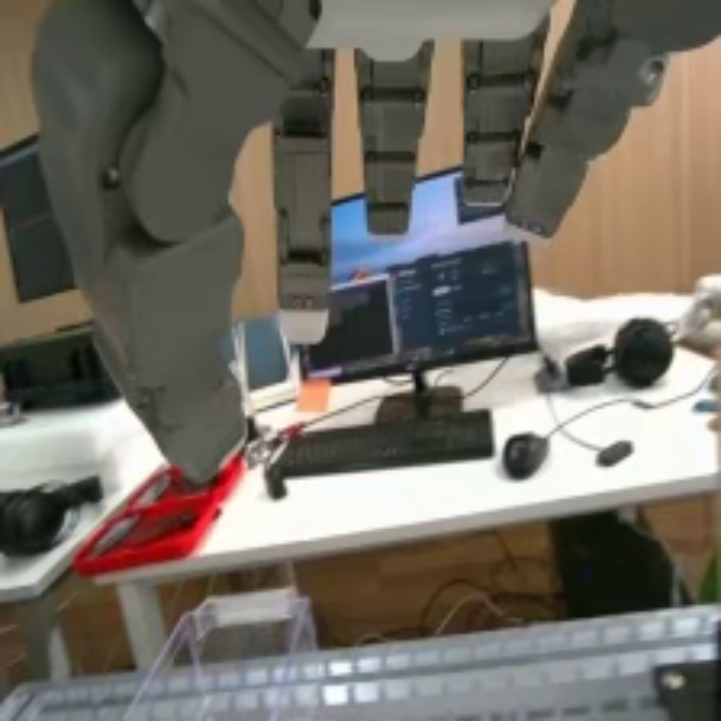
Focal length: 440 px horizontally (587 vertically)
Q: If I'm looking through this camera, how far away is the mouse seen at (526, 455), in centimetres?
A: approximately 69 centimetres
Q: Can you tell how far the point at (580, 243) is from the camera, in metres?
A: approximately 2.34 metres
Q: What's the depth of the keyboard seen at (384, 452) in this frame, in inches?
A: approximately 33 inches
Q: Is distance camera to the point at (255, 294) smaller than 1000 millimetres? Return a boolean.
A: false
